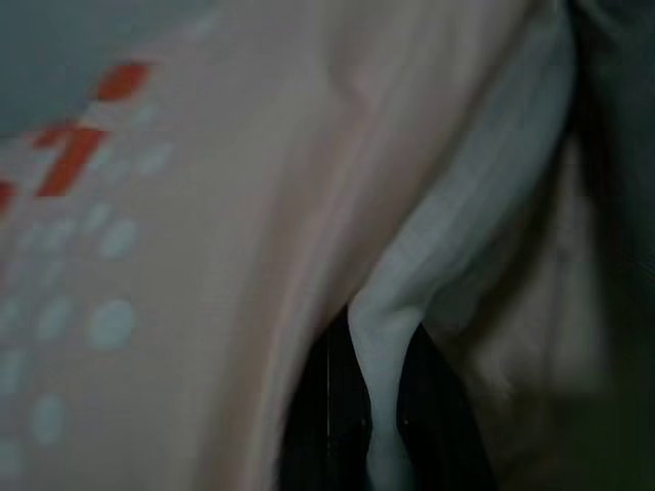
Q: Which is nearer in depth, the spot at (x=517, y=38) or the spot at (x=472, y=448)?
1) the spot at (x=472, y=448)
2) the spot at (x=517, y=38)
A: 1
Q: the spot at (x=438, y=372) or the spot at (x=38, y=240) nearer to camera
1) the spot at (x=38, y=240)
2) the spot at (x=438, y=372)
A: 2
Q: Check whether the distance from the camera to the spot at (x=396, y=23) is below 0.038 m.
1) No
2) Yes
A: 1
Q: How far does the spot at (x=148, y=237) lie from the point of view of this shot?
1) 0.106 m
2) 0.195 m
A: 1
